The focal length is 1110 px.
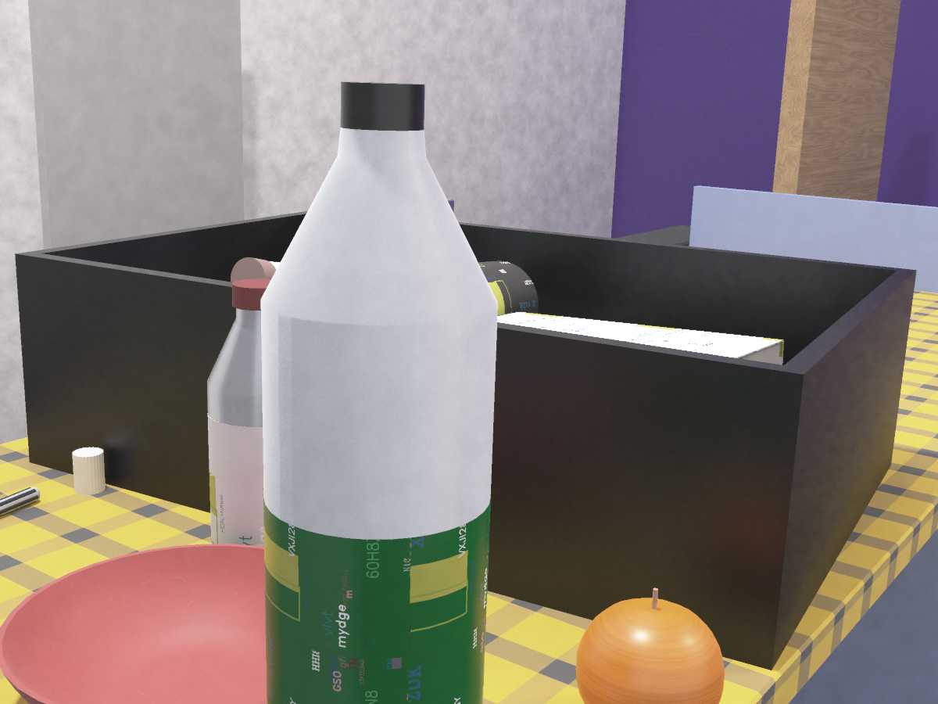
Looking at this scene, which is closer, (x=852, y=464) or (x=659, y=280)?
(x=852, y=464)

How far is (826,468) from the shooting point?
26.48 inches

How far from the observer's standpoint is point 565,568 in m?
0.666

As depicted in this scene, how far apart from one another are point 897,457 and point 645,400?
17.98 inches

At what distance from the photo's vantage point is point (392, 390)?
1.238ft

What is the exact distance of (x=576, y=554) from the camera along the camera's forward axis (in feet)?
2.165

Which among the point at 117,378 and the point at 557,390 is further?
the point at 117,378

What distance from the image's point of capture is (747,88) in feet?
14.200

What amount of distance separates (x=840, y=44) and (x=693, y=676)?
96.42 inches

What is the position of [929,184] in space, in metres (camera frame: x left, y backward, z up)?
(-1.614, -3.882, 0.588)

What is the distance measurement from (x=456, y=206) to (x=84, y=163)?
188.4 centimetres

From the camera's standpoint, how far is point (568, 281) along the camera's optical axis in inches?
41.48

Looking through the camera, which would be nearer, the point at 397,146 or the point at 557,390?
the point at 397,146

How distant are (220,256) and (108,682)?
0.536 m

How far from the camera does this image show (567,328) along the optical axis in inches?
34.11

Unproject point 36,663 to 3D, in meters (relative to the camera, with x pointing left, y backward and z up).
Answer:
(0.214, -0.548, -0.154)

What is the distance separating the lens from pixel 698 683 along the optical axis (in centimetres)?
51.4
